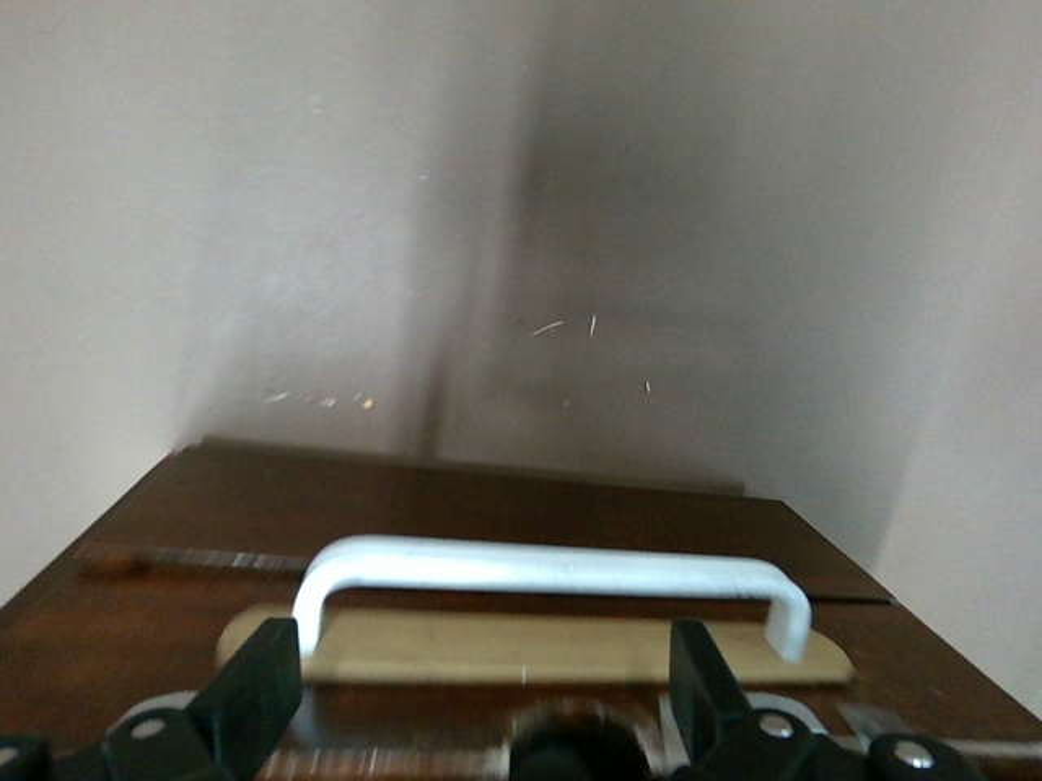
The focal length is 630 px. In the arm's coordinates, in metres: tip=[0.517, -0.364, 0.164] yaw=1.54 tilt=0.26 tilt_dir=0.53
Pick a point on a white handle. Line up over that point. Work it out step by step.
White handle: at (554, 570)
Where the gripper would land: (477, 565)
Error right in the picture ≈ 0.024 m
Error up in the picture ≈ -0.005 m
Picture right, in the arm's axes = (cos(yaw), sin(yaw)) = (cos(1.54), sin(1.54)) = (0.031, 1.000)
Picture up, in the arm's axes = (-sin(yaw), cos(yaw)) = (-1.000, 0.031)
Move = error right × picture right + error up × picture up = 0.024 × (0.031, 1.000) + (-0.005) × (-1.000, 0.031) = (0.006, 0.024) m
New position = tip + move = (0.517, -0.364) + (0.006, 0.024) = (0.523, -0.340) m
Distance to move = √(0.006² + 0.024²) = 0.025 m
Lined up to begin with (within 0.02 m)? 0.025 ≥ 0.02, so no
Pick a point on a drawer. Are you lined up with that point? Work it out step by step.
Drawer: at (481, 653)
Where the gripper would land: (477, 565)
Error right in the picture ≈ -0.001 m
Error up in the picture ≈ -0.025 m
Picture right, in the arm's axes = (cos(yaw), sin(yaw)) = (cos(1.54), sin(1.54)) = (0.031, 1.000)
Picture up, in the arm's axes = (-sin(yaw), cos(yaw)) = (-1.000, 0.031)
Move = error right × picture right + error up × picture up = -0.001 × (0.031, 1.000) + (-0.025) × (-1.000, 0.031) = (0.025, -0.002) m
New position = tip + move = (0.517, -0.364) + (0.025, -0.002) = (0.542, -0.366) m
Distance to move = √(0.025² + (-0.002)²) = 0.025 m
Lined up (within 0.02 m)? 0.025 ≥ 0.02, so no
